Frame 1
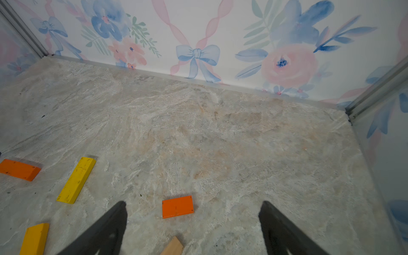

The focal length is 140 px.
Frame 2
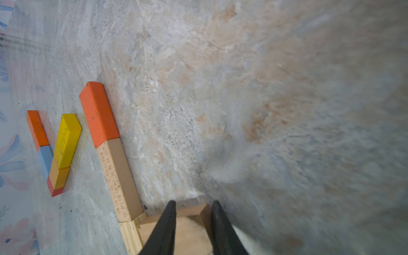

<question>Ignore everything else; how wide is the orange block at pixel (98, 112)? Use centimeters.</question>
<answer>approx. 3.0 cm</answer>
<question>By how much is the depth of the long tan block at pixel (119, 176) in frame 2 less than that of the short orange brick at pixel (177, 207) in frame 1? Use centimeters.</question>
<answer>14.3 cm</answer>
